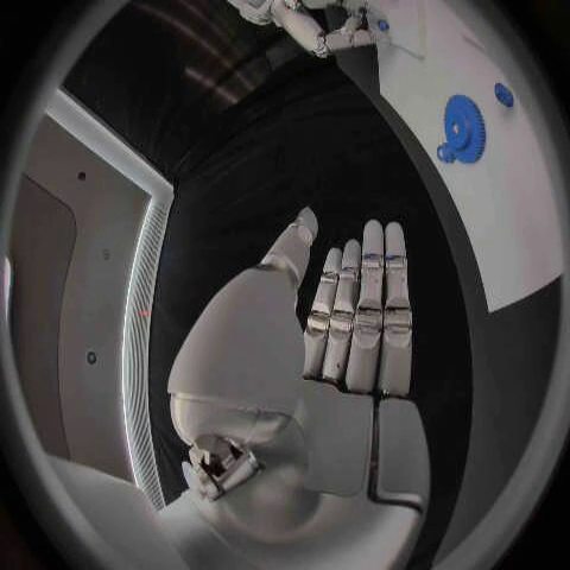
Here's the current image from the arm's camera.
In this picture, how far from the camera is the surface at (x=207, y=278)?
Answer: Estimated at 88.1 cm.
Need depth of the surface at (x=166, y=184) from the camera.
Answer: The surface at (x=166, y=184) sits about 130.7 cm away.
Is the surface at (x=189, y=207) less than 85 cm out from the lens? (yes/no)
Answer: no
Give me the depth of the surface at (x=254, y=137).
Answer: About 101.3 cm.
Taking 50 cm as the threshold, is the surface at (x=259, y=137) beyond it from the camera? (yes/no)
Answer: yes
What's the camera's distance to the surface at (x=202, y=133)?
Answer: Close to 112.7 cm.
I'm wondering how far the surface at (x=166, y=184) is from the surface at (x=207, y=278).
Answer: Around 124.4 cm.
